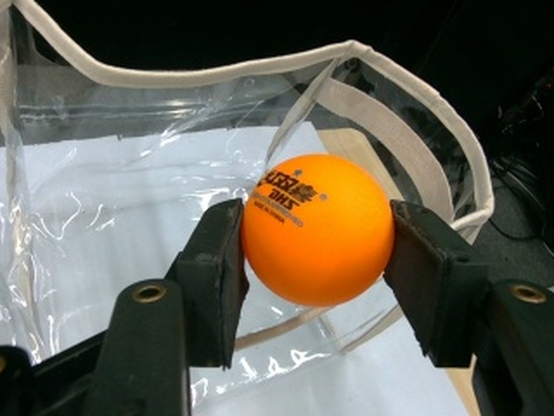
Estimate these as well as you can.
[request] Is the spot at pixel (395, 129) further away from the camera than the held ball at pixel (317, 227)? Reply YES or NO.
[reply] YES
